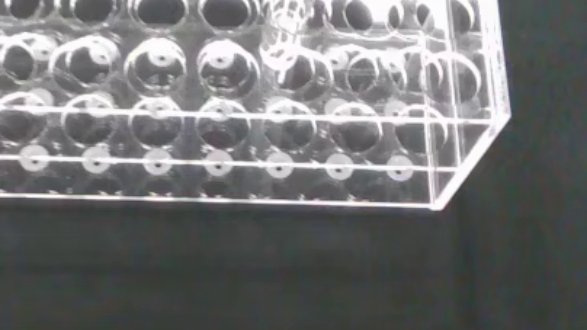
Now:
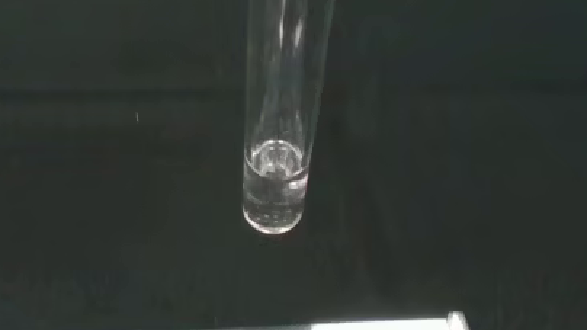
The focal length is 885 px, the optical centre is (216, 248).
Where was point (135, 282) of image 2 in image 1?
out of view
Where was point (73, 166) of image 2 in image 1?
out of view
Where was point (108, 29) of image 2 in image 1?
out of view
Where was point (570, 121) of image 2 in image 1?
out of view
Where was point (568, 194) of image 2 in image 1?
out of view
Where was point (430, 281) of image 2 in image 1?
out of view
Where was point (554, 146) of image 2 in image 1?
out of view
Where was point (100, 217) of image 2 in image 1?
out of view
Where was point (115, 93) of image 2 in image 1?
out of view
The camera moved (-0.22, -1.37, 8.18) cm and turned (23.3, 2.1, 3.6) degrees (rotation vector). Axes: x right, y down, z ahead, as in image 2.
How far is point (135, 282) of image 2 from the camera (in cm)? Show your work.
In image 1: out of view, so can't triangulate
Depth ≈ 35.6 cm
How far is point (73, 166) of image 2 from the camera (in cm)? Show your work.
In image 1: out of view, so can't triangulate
Depth ≈ 40.2 cm
